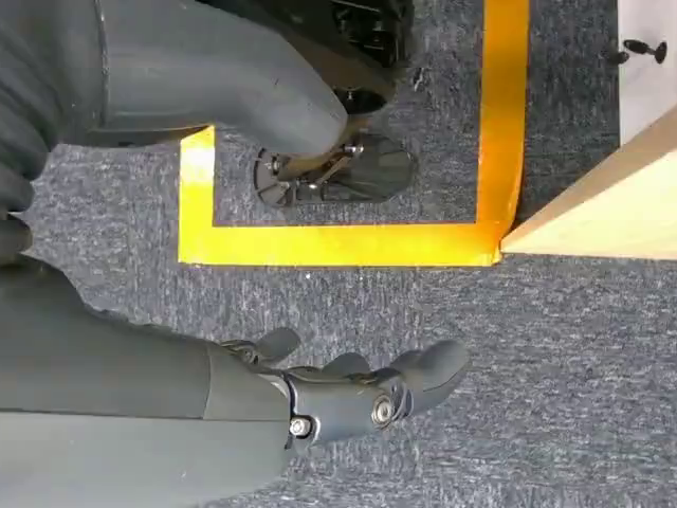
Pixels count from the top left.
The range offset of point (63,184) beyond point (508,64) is seven inches.
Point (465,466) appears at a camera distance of twenty-seven inches.
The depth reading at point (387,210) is twenty-eight inches.
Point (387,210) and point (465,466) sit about sixteen inches from each other.
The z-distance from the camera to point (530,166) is twenty-six inches.
